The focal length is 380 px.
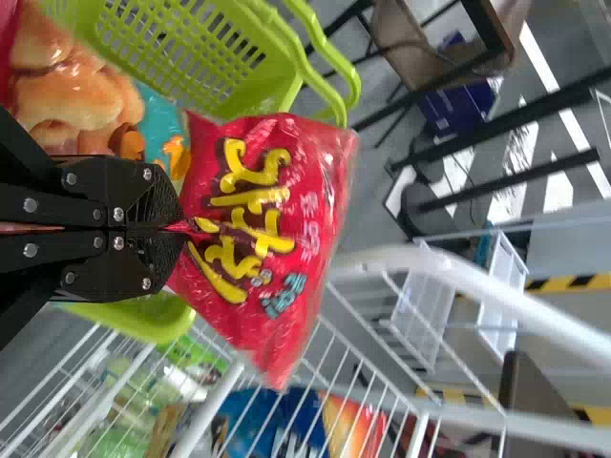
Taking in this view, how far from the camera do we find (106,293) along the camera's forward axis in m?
0.128

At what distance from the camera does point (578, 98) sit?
4.855 ft

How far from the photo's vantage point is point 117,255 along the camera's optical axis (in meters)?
0.133

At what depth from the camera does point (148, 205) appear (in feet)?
0.490

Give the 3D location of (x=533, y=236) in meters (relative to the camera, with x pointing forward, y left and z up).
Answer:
(2.010, -1.202, -0.051)

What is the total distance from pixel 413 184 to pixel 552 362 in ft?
3.673

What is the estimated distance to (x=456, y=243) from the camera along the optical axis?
2.399m

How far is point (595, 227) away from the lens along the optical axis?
1771mm

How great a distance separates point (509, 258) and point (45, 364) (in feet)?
5.892

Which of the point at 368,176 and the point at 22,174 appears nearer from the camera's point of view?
the point at 22,174

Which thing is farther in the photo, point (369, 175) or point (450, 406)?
point (369, 175)

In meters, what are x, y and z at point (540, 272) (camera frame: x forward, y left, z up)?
(1.835, -1.135, -0.225)

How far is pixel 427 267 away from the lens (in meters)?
0.269

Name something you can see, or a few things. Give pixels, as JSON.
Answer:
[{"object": "red snack bag", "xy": [257, 200]}]

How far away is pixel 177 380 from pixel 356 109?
5.526 ft

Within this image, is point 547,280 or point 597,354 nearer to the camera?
point 597,354

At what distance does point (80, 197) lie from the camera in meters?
0.117

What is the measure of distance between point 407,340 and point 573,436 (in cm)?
149.4
